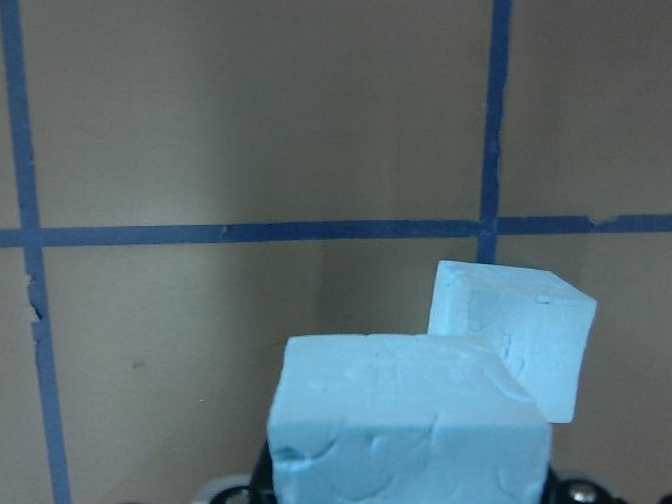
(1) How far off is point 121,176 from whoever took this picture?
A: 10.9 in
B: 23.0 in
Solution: A: 10.9 in
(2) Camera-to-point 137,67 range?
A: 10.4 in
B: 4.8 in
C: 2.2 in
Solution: A: 10.4 in
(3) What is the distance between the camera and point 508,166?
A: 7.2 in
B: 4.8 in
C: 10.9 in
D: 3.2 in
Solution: C: 10.9 in
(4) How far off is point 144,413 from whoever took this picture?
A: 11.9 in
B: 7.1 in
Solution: A: 11.9 in
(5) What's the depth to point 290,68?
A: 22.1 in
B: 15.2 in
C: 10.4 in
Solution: C: 10.4 in
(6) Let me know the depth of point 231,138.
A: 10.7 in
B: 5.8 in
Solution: A: 10.7 in
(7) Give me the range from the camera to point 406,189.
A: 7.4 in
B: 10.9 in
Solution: B: 10.9 in
